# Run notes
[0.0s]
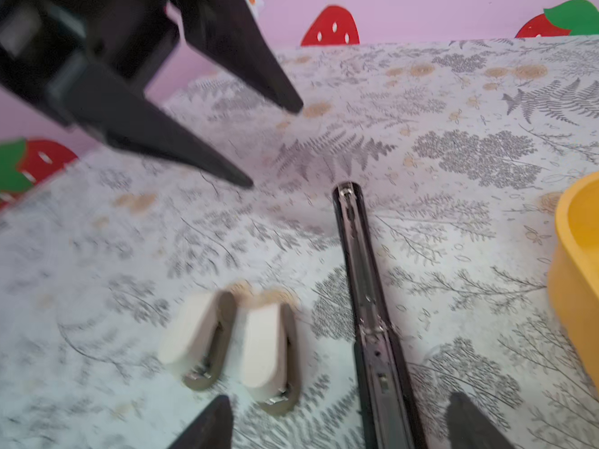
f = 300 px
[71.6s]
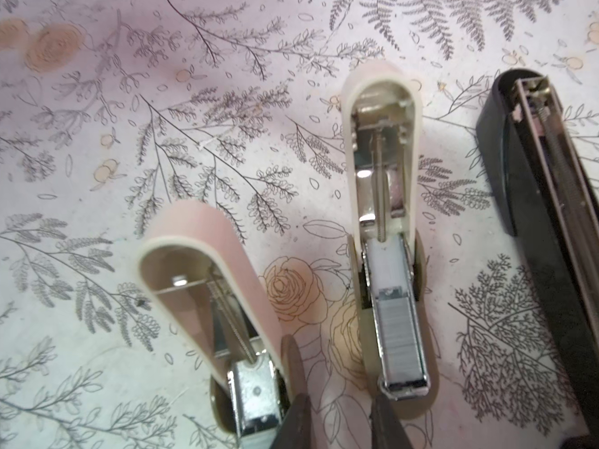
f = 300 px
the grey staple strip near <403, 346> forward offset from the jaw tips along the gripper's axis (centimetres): 2
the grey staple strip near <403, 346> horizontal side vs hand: right
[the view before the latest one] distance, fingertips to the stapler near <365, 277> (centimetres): 12
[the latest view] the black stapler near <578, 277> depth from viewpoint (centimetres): 10
